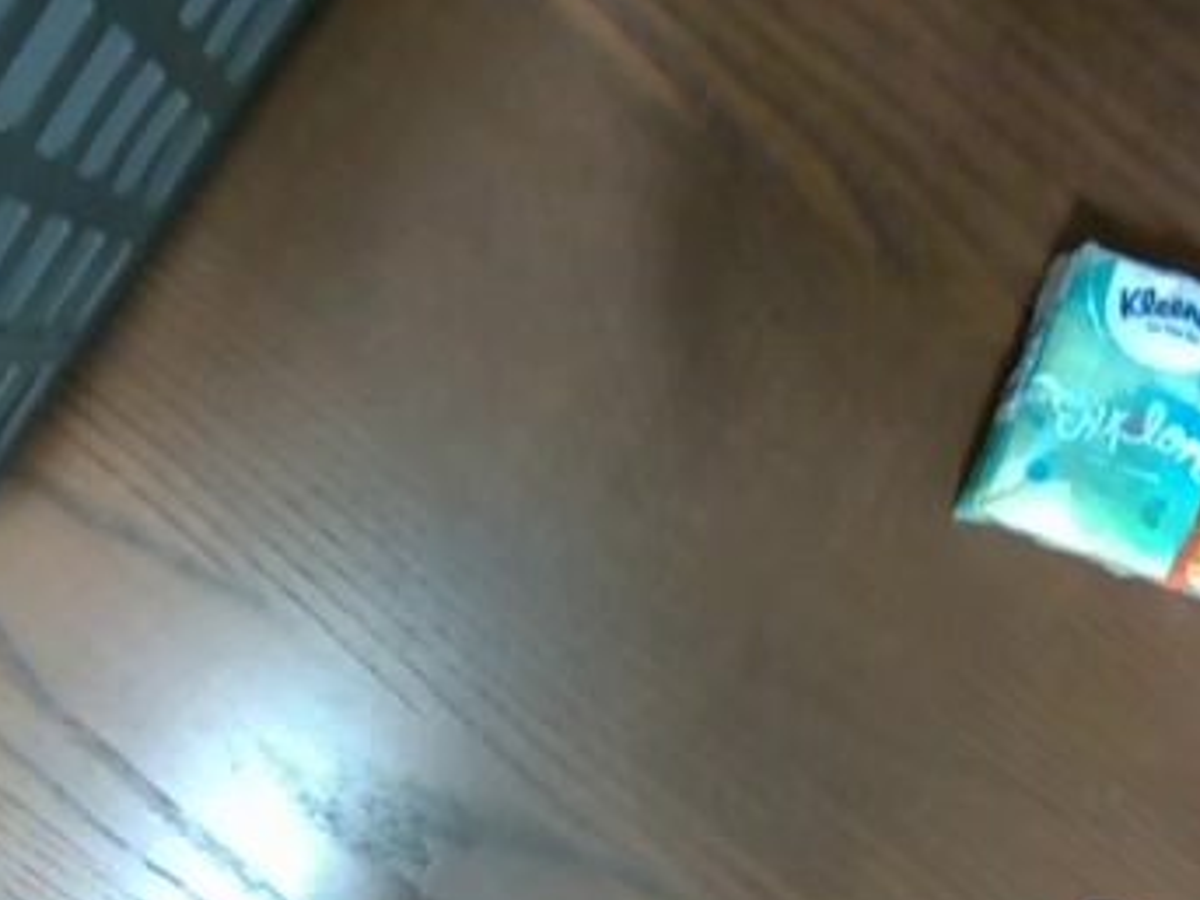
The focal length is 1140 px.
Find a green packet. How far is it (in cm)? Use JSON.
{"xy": [1149, 344], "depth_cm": 28.2}
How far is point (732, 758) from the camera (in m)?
0.329
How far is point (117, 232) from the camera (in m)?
0.286
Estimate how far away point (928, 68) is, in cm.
30.7
